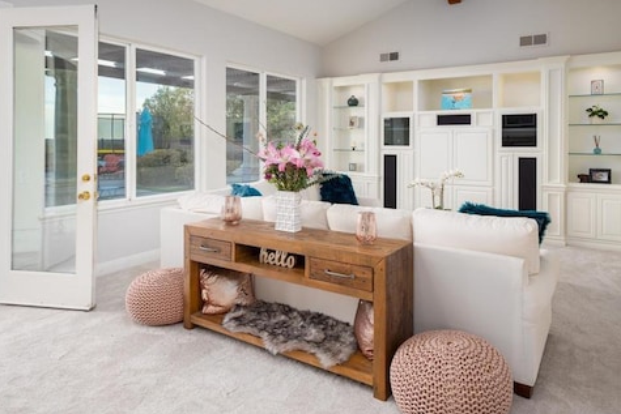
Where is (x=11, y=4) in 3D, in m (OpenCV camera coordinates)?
(-2.33, -1.59, 3.59)

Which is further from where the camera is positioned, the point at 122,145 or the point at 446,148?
the point at 446,148

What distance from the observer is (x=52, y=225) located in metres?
3.55

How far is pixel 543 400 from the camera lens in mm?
2023

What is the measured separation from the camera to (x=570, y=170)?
17.2 feet

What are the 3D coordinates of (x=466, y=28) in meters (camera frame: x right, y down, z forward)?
(2.17, -2.49, 5.78)

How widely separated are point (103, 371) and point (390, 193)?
4717 mm

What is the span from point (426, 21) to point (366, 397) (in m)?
5.58

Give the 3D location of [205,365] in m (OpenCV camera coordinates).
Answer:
(-0.57, 0.88, 2.50)

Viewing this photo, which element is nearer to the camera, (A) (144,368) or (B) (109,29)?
(A) (144,368)

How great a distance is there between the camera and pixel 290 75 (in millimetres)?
6577

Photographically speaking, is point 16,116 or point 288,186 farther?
point 16,116

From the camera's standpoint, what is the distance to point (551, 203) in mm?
5120

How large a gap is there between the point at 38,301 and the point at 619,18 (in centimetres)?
649

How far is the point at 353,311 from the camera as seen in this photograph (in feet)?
8.49

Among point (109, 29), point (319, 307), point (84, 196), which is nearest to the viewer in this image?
point (319, 307)

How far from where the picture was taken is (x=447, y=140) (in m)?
5.81

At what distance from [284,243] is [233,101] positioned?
382 cm

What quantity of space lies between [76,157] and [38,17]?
1.06 m

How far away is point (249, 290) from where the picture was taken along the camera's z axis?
9.81 feet

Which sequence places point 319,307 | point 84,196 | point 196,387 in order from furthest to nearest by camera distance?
1. point 84,196
2. point 319,307
3. point 196,387

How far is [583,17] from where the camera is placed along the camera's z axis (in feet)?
16.2

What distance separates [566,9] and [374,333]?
16.9 feet
